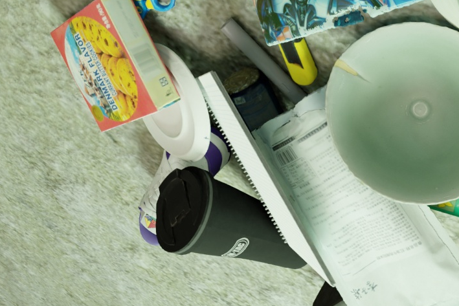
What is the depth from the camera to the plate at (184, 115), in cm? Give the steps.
Edge pixels: (156, 43), (197, 160)
Real size parallel to the image plane ≈ 15.3 cm
Apparent size = √((197 − 156)² + (160 − 43)²) = 124 px
Focal length ≈ 590 px
Depth = focal length × real size ÷ apparent size = 590 × 15.3 ÷ 124 = 72.8 cm
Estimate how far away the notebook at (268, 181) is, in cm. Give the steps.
Edge pixels: (205, 73), (326, 282)
Real size parallel to the image plane ≈ 27.0 cm
Apparent size = √((326 − 205)² + (282 − 73)²) = 241 px
Depth = focal length × real size ÷ apparent size = 590 × 27.0 ÷ 241 = 66.1 cm
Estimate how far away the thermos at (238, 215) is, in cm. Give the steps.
Edge pixels: (158, 241), (303, 260)
Real size parallel to the image plane ≈ 19.1 cm
Apparent size = √((303 − 158)² + (260 − 241)²) = 146 px
Depth = focal length × real size ÷ apparent size = 590 × 19.1 ÷ 146 = 77.2 cm
